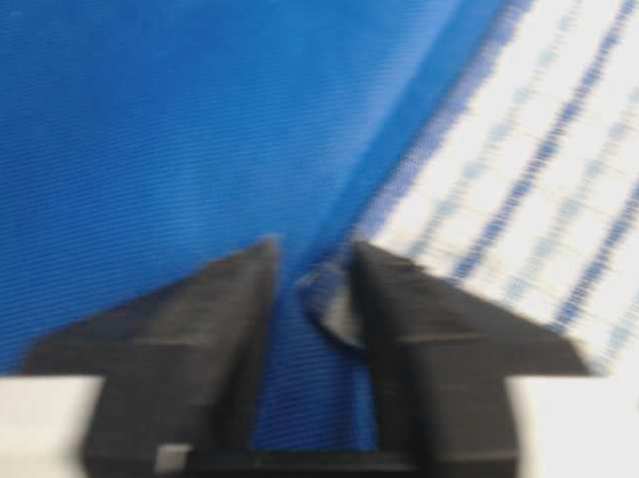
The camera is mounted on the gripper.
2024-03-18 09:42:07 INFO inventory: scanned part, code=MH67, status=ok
<question>Is it more than 0.4 metres from the camera to the spot at pixel (243, 138)? (yes/no)</question>
<answer>no</answer>
<question>Please report the distance between the lens and the spot at pixel (216, 84).</question>
<answer>about 0.179 metres</answer>
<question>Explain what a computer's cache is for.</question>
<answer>A cache keeps recently or often used data close at hand so it can be accessed faster.</answer>
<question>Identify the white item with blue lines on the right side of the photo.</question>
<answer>A checked cloth</answer>
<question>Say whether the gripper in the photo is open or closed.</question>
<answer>Slightly open</answer>
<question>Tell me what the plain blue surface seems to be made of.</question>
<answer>Ribbed fabric</answer>
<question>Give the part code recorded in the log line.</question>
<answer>The part code is MH67.</answer>
<question>how far is the towel located at (335, 300) from the spot at pixel (569, 259) in real life</question>
<answer>about 0.060 metres</answer>
<question>How much distance lies between the spot at pixel (423, 293) and the spot at pixel (423, 340), point to point?</question>
<answer>about 0.015 metres</answer>
